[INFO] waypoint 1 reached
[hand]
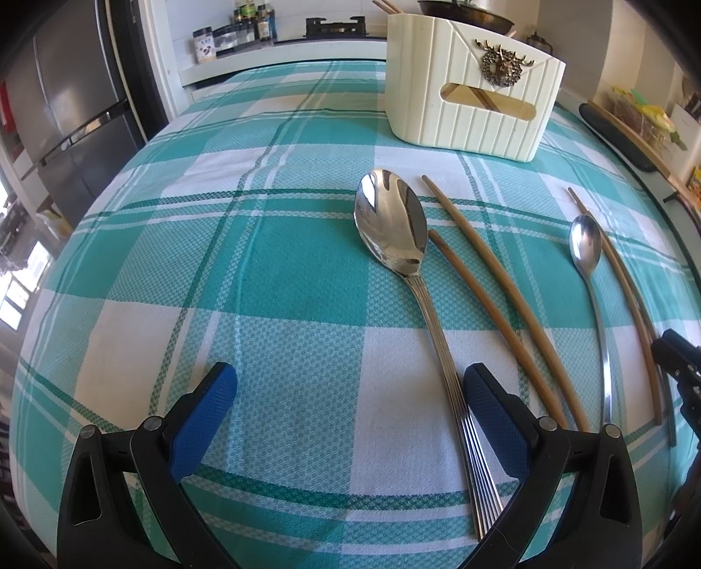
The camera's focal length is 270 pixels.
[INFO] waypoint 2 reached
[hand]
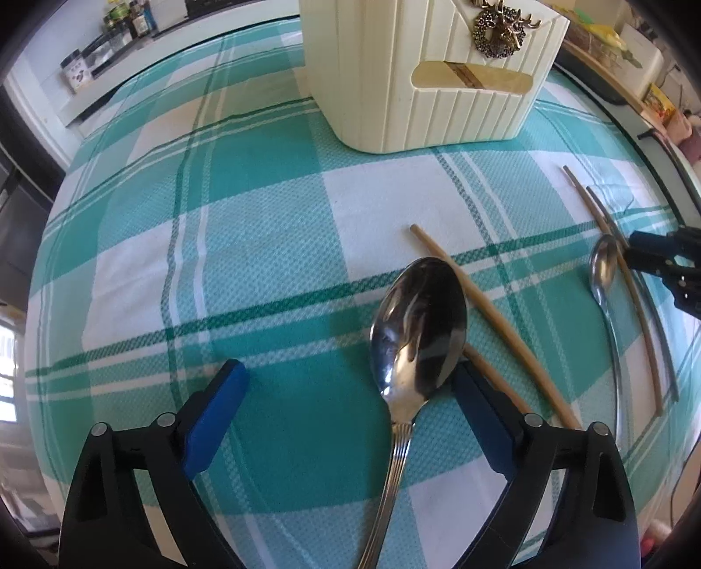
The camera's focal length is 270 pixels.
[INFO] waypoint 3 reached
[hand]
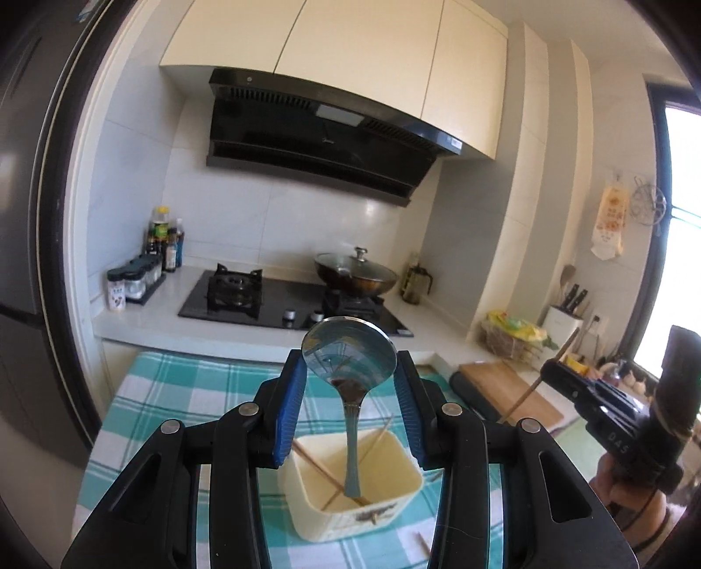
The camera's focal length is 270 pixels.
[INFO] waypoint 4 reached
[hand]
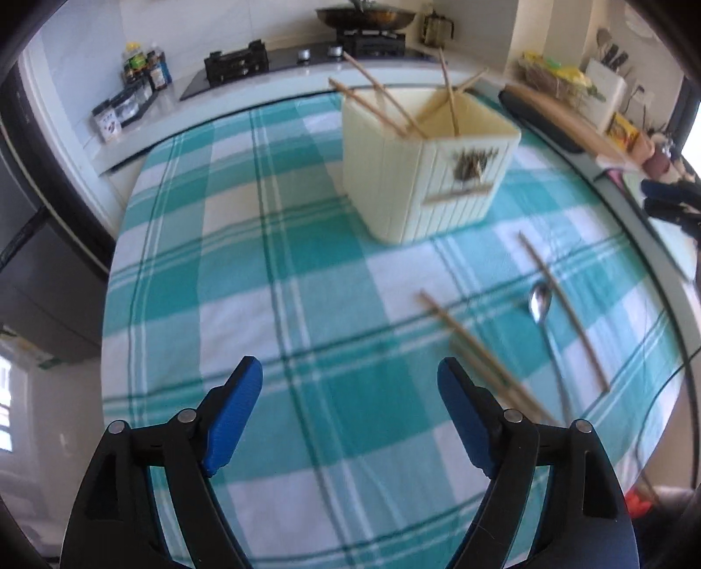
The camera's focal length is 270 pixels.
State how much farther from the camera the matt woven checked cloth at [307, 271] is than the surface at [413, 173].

The range offset of the matt woven checked cloth at [307, 271] beyond the surface at [413, 173] is 67 mm.

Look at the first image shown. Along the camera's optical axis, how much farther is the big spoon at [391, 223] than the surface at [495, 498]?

The distance from the camera to the big spoon at [391, 223] exceeds that to the surface at [495, 498] by 62 mm.

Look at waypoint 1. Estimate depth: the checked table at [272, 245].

The checked table at [272, 245] is at a depth of 151 mm.

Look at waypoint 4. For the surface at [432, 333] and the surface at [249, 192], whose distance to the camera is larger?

Of the pair the surface at [432, 333] and the surface at [249, 192], the one farther out is the surface at [249, 192].

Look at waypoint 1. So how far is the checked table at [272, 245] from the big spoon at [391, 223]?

From the checked table at [272, 245] to the big spoon at [391, 223] it is 69 mm.

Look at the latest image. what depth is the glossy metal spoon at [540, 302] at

The camera's distance to the glossy metal spoon at [540, 302] comes out to 227 mm.

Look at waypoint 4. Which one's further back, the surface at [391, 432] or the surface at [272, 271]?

Checking the surface at [391, 432] against the surface at [272, 271], the farther from the camera turns out to be the surface at [272, 271].

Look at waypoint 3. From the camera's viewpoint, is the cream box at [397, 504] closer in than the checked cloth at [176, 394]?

yes

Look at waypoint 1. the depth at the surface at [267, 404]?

The z-distance from the camera to the surface at [267, 404] is 103 mm.

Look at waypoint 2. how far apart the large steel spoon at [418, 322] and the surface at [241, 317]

The distance separating the large steel spoon at [418, 322] and the surface at [241, 317] is roughly 79 mm.

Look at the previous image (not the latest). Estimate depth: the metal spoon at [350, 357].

The camera sees the metal spoon at [350, 357] at a depth of 124 mm.

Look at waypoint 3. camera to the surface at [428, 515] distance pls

The depth of the surface at [428, 515] is 324 mm.

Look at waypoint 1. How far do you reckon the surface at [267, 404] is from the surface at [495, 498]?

Straight-line distance, the surface at [267, 404] to the surface at [495, 498]: 107 mm.

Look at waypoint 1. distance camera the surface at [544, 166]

The distance between the lens and the surface at [544, 166] is 216 mm.

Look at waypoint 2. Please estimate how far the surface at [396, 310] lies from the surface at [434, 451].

A string stretched from the surface at [396, 310] to the surface at [434, 451] would measure 66 mm.

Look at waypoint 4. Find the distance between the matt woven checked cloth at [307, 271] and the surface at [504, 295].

The distance from the matt woven checked cloth at [307, 271] to the surface at [504, 295] is 203 mm.

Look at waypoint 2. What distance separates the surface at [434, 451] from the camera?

Relative to the camera, the surface at [434, 451] sits at a depth of 98 mm.

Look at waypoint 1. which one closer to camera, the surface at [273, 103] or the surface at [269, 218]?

Looking at the surface at [273, 103] and the surface at [269, 218], what sits nearer the lens is the surface at [269, 218].

